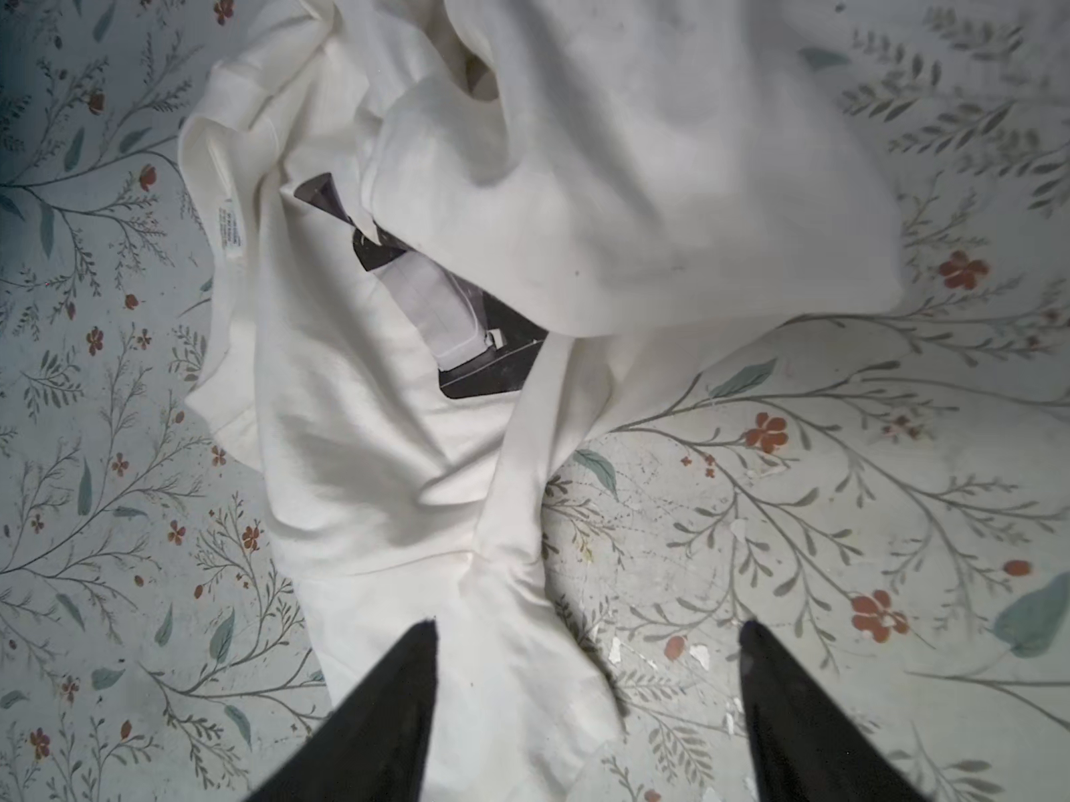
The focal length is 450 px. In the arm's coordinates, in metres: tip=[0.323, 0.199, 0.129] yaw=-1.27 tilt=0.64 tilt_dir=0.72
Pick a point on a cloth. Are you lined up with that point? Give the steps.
Cloth: pixel (526, 279)
Where the gripper would land, going straight down: (654, 542)
Offset right in the picture ≈ -0.031 m
Offset up in the picture ≈ 0.091 m
Picture right, in the arm's axes = (cos(yaw), sin(yaw)) = (cos(-1.27), sin(-1.27)) = (0.296, -0.955)
Picture up, in the arm's axes = (-sin(yaw), cos(yaw)) = (0.955, 0.296)
Move = offset right × picture right + offset up × picture up = -0.031 × (0.296, -0.955) + 0.091 × (0.955, 0.296) = (0.078, 0.057) m
Target = tip + move = (0.323, 0.199) + (0.078, 0.057) = (0.401, 0.256) m
Distance to move = √(0.078² + 0.057²) = 0.097 m
Lined up (within 0.02 m)? 0.097 ≥ 0.02, so no
